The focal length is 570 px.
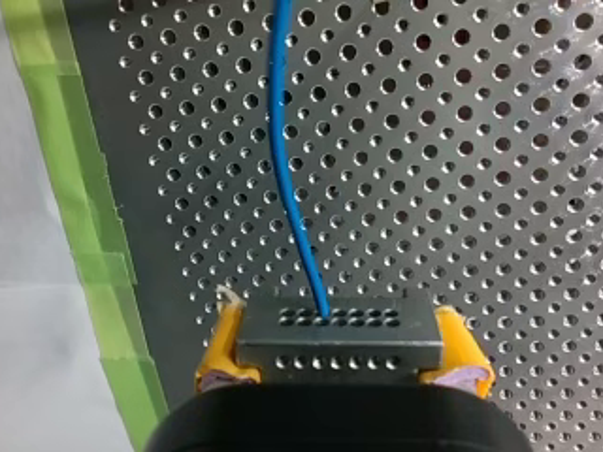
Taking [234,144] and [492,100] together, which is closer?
[492,100]

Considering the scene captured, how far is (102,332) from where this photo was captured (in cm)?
42.8

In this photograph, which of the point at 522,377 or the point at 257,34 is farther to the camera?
the point at 522,377

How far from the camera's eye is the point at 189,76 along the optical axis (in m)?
0.329

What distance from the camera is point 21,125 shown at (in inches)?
14.33

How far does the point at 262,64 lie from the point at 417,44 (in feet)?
0.278

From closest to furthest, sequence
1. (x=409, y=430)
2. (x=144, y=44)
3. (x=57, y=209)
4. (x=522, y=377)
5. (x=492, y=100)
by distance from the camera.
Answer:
1. (x=409, y=430)
2. (x=492, y=100)
3. (x=144, y=44)
4. (x=522, y=377)
5. (x=57, y=209)

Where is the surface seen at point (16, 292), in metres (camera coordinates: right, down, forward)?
(-0.206, 0.049, 0.423)

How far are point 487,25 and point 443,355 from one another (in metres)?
0.229

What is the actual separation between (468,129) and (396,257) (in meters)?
0.090

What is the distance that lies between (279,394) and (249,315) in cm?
3.1

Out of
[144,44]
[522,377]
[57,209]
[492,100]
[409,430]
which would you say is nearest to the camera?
[409,430]

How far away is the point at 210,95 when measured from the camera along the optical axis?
332 millimetres

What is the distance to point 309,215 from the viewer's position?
35.4 cm

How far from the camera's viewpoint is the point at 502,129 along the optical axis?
11.91 inches

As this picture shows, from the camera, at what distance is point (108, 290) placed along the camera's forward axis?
41.0cm

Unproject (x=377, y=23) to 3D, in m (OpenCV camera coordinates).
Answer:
(0.039, -0.104, 0.293)

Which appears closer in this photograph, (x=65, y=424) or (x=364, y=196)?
(x=364, y=196)

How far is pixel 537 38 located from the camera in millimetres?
282

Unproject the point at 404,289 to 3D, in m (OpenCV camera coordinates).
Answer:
(0.066, 0.041, 0.360)

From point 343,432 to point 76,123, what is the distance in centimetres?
33.0

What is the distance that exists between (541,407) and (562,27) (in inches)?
9.35

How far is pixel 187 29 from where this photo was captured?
1.041 ft
